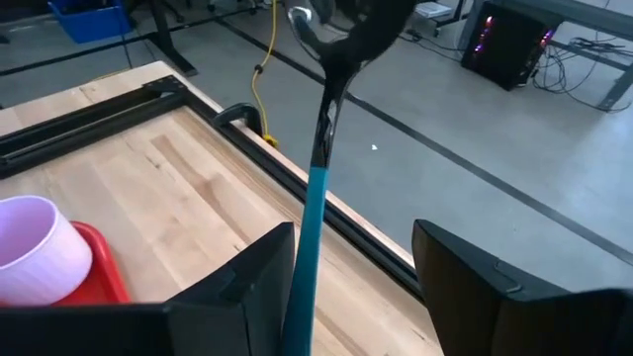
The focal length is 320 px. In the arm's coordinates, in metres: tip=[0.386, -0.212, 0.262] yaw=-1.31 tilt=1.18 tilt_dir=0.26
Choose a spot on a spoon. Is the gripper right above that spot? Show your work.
Spoon: pixel (316, 198)
Spot straight below the gripper: below the image
Error right in the image ≈ -0.014 m
Error up in the image ≈ 0.004 m
Image right, in the arm's axes = (cos(yaw), sin(yaw)) = (cos(-1.31), sin(-1.31)) = (0.258, -0.966)
Image up, in the arm's axes = (-sin(yaw), cos(yaw)) = (0.966, 0.258)
Move = error right * image right + error up * image up = -0.014 * (0.258, -0.966) + 0.004 * (0.966, 0.258) = (0.000, 0.015) m
Goal = tip + move = (0.386, -0.212) + (0.000, 0.015) = (0.386, -0.197) m
Length of the move = sqrt(0.000^2 + 0.015^2) = 0.015 m
Lined up (within 0.02 m)? 0.015 < 0.02, so yes
